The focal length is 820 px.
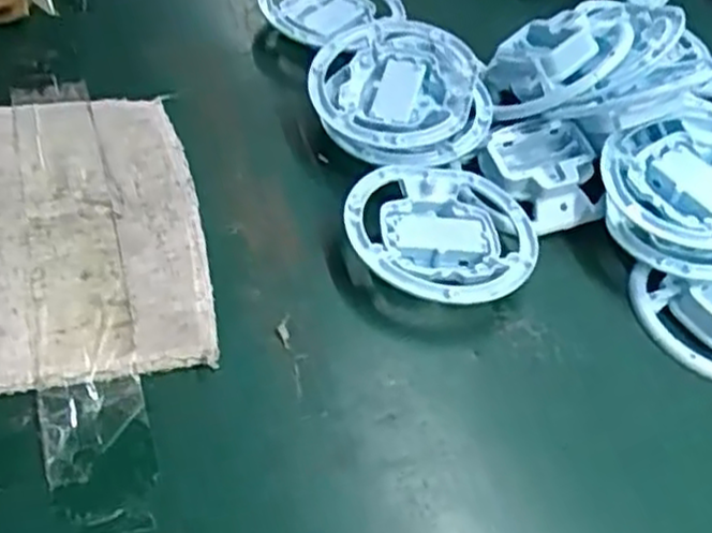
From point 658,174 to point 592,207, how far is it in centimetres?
4.3

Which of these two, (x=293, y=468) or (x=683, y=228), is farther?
(x=683, y=228)

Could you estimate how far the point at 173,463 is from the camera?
1.155 feet

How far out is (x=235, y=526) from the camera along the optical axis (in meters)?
0.338

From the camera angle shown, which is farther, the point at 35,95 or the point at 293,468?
the point at 35,95

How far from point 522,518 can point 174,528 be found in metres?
0.152

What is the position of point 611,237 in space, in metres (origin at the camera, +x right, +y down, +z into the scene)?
(0.150, -0.017, 0.489)

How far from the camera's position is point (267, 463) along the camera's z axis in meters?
0.360

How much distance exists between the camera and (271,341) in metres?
0.407

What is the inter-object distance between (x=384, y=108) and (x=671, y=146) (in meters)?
0.174

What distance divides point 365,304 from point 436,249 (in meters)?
0.053

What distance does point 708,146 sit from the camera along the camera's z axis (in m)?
0.503

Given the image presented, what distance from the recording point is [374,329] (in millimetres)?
428

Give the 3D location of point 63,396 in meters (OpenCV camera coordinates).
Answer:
(-0.130, 0.058, 0.364)

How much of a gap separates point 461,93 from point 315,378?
21.6cm

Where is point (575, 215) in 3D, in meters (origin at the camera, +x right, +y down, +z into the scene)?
(0.131, -0.031, 0.499)

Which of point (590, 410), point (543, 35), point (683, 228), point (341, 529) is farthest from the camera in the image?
point (543, 35)

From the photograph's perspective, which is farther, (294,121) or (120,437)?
(294,121)

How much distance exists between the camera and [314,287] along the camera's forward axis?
436 millimetres

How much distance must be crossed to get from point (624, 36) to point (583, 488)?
284 mm

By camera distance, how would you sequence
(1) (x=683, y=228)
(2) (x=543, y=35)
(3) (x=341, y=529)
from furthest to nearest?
(2) (x=543, y=35)
(1) (x=683, y=228)
(3) (x=341, y=529)

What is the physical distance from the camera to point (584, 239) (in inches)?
19.55

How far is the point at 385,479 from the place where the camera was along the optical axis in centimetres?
36.4
